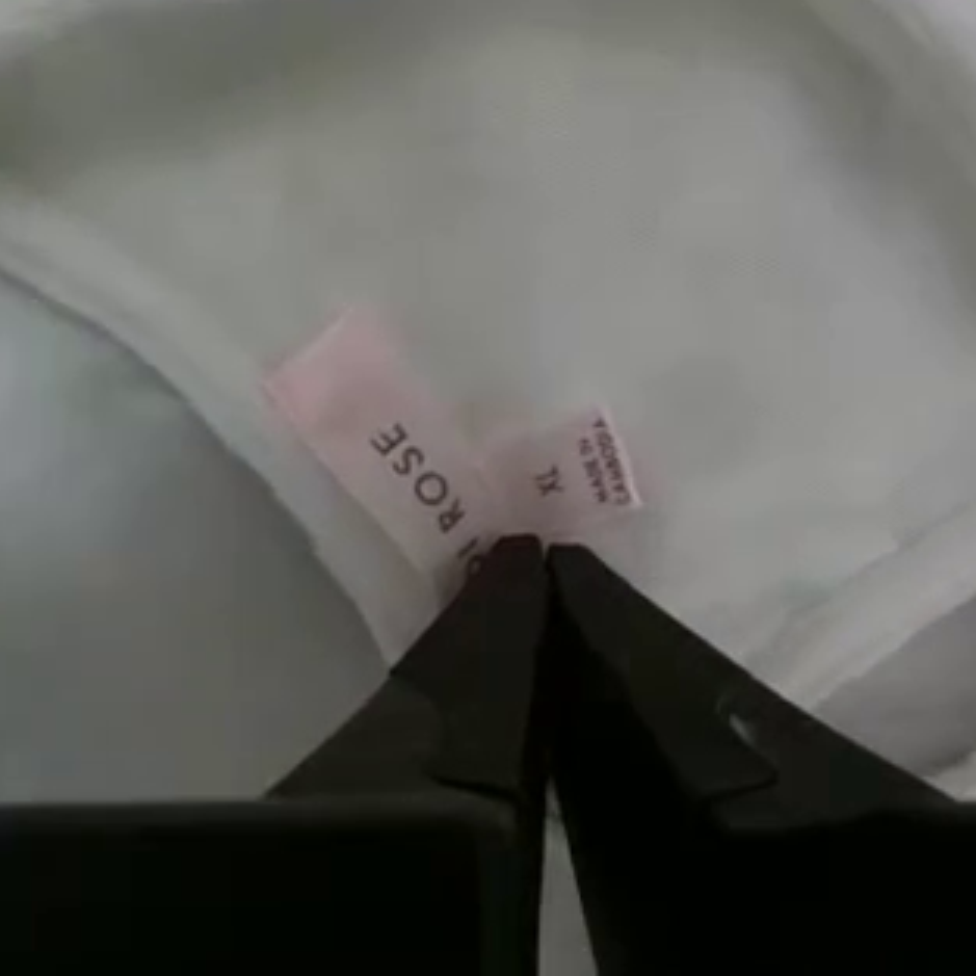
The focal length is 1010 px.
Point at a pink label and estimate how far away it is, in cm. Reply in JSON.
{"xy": [385, 434], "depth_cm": 10.4}
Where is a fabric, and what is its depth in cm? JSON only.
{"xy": [774, 169], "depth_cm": 11.1}
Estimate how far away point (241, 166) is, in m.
0.105
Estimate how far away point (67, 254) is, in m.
0.100
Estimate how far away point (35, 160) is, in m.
0.100
